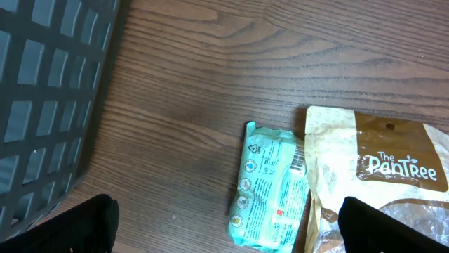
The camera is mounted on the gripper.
To measure how far the teal packet at 269,204 is from the gripper, holding the tape's zero end at the teal packet at 269,204, which way would the tape run as seen from the camera, left or right?
[A] right
[B] left
=> [B] left
In which direction, left or right, would the bag at 377,157 travel across the frame if it were brought toward the middle?
[A] right
[B] left
=> [B] left
Relative to the barcode at 297,166, is steering to the right a move toward or away from it?
[A] toward
[B] away from
=> [A] toward
